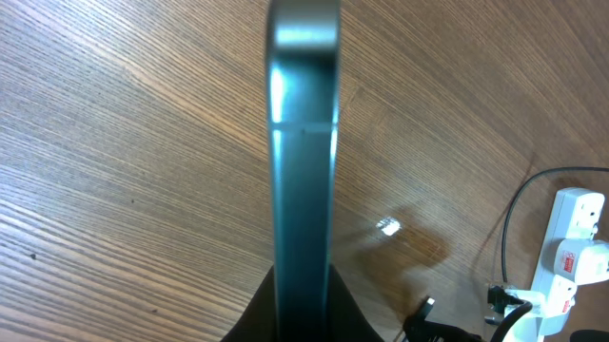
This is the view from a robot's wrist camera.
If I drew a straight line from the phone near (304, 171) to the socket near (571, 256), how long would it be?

45.7 cm

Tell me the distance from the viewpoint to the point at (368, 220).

32.0 cm

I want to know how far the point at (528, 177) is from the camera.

37.3 cm

